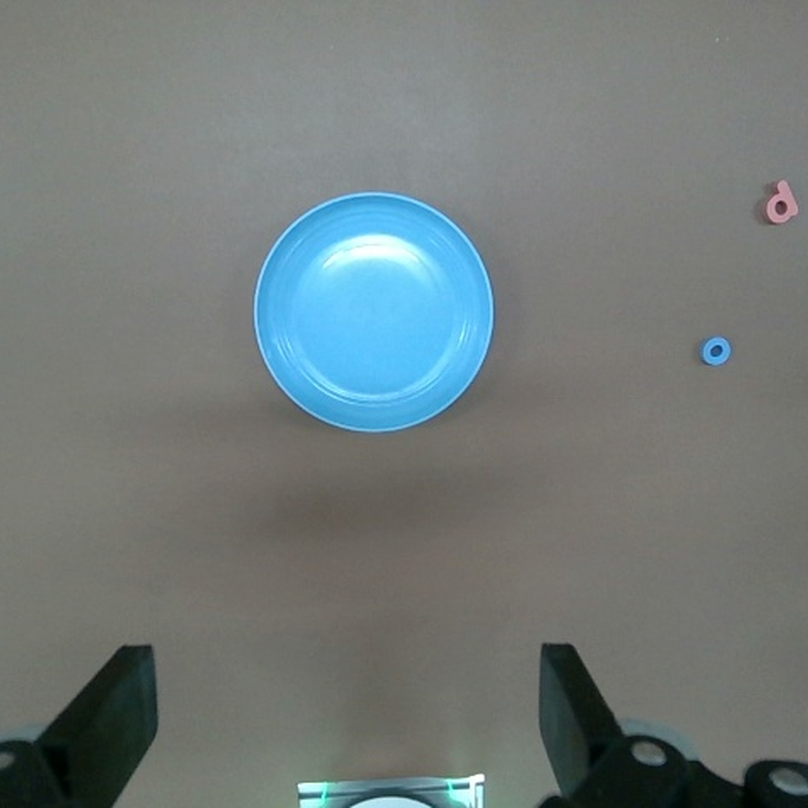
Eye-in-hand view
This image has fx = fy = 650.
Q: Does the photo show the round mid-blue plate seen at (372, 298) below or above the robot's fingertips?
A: Above
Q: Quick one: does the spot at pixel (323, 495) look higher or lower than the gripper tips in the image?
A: Higher
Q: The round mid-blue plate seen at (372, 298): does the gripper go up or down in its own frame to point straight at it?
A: Up
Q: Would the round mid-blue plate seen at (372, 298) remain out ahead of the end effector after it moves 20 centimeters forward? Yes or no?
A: Yes
